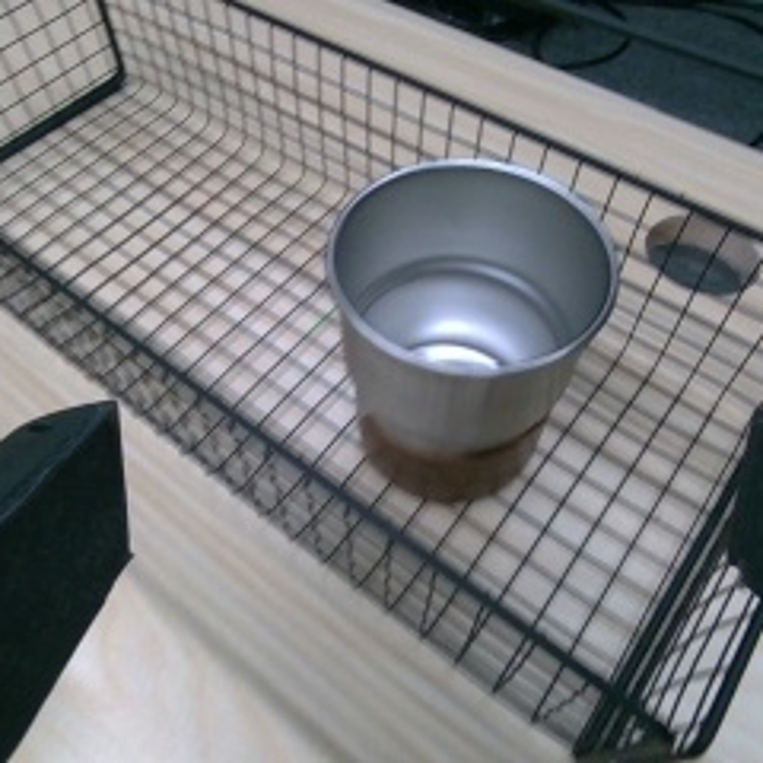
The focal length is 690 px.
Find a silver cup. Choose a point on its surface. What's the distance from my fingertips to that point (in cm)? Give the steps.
Where the fingertips would meet: pixel (413, 421), depth ≈ 11.2 cm
Silver cup: pixel (468, 246), depth ≈ 23.2 cm
Forward = object depth - fingertip depth = 23.2 - 11.2 = 12.0 cm
Right of the fingertips ≈ 2.8 cm
Down from the fingertips ≈ -5.2 cm
Straight-line distance = sqrt(forward^2 + right^2 + down^2) = sqrt(12.0^2 + 2.8^2 + (-5.2)^2) = 13.4 cm
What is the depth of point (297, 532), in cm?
23.4
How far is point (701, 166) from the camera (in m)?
0.338
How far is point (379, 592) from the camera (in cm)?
22.3
